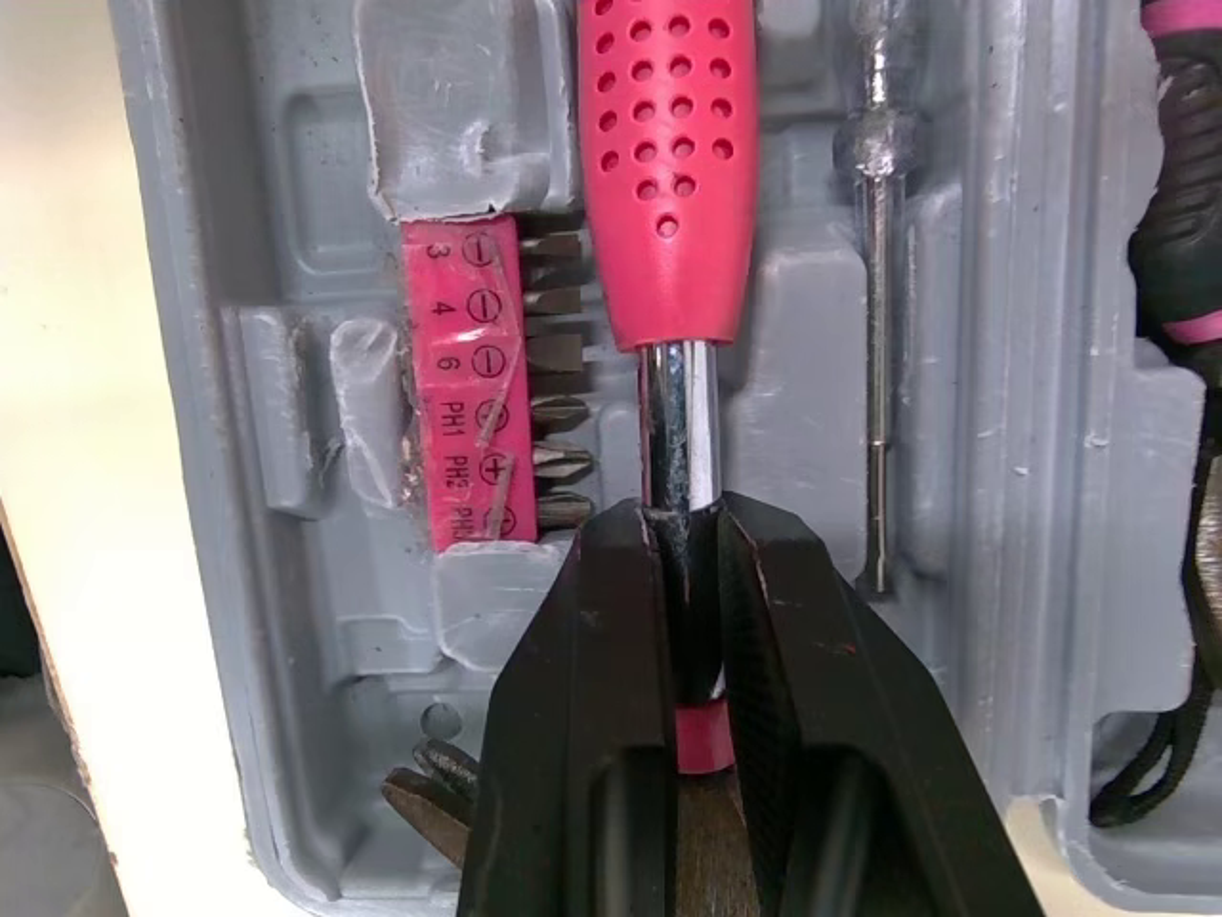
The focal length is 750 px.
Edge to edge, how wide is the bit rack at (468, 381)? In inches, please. approx. 0.6 inches
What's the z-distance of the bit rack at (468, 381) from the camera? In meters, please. approx. 0.105 meters
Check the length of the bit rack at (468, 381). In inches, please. approx. 1.8 inches
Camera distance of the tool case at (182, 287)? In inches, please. approx. 4.1 inches
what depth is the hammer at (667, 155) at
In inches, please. approx. 3.5 inches
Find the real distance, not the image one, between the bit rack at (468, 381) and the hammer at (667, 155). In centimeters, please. approx. 4.0 centimeters
